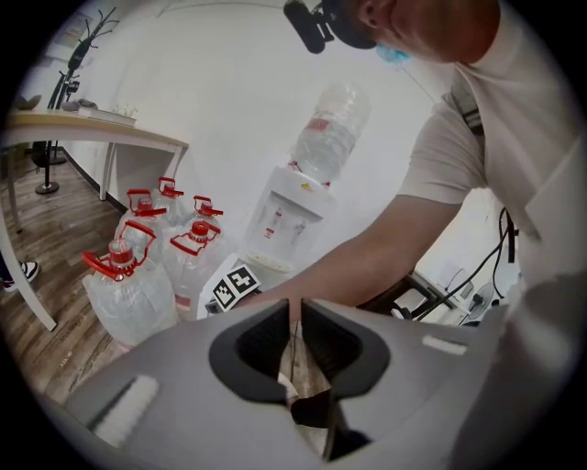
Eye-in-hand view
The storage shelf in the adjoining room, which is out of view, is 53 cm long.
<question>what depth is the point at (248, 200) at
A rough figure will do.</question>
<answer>Around 797 millimetres</answer>
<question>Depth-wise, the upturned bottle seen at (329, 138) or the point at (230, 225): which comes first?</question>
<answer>The upturned bottle seen at (329, 138)</answer>
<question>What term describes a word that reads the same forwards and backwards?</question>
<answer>A palindrome</answer>
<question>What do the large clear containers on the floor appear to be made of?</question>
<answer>Clear plastic</answer>
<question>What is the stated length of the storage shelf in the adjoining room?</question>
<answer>The storage shelf is stated to be 53 cm long.</answer>
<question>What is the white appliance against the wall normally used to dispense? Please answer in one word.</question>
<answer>Water</answer>
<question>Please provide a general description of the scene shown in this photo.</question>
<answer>The photo shows an indoor space with a wood-look floor and white walls, seen from above a gripper with dark jaws. Several large clear containers with red handles stand near a table, beside a white water dispenser. A person in a white short-sleeved top leans in from the right with one arm extended.</answer>
